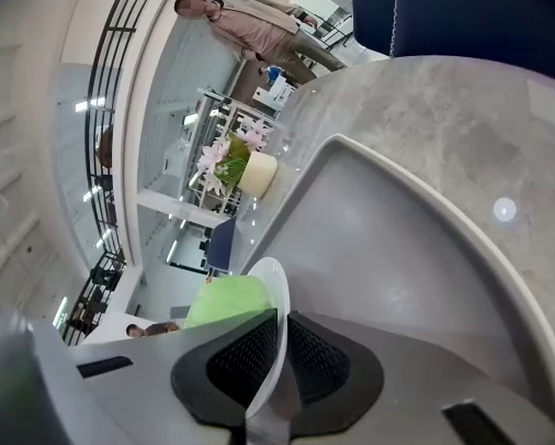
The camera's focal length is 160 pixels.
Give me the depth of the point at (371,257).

104 mm

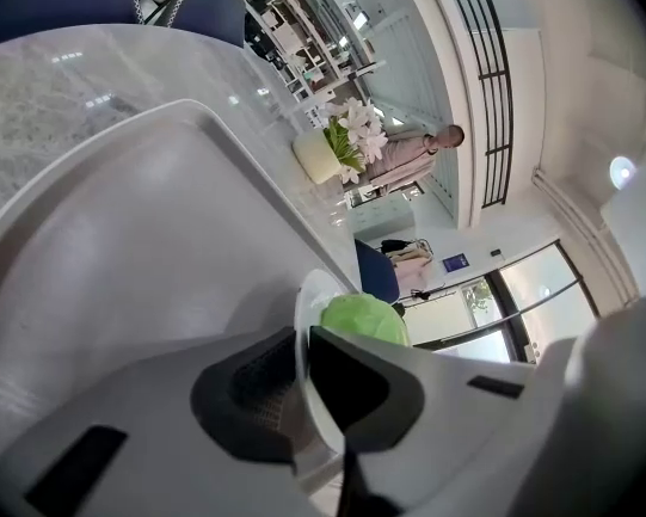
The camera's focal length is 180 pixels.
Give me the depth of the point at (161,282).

67 mm

